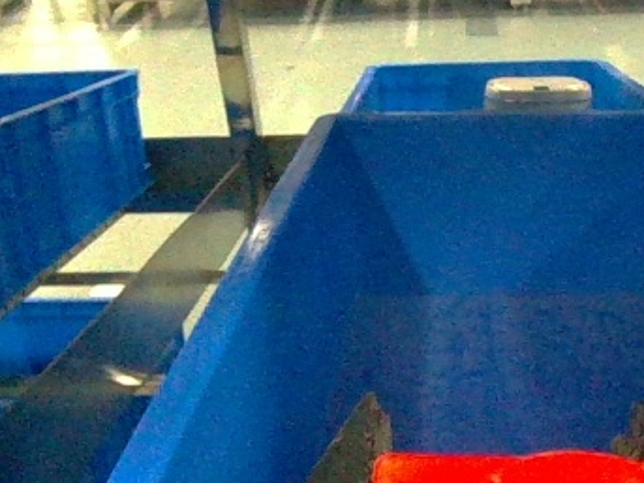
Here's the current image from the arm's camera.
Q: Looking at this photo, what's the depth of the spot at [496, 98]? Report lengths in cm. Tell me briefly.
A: Looking through the camera, the spot at [496, 98] is about 90.6 centimetres away.
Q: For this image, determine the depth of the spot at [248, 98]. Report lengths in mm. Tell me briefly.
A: The z-distance from the camera to the spot at [248, 98] is 1067 millimetres.
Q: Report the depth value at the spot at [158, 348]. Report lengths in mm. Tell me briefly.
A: The camera is separated from the spot at [158, 348] by 737 millimetres.
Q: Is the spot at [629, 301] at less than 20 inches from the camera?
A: nope
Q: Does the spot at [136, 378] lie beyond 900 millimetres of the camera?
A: nope
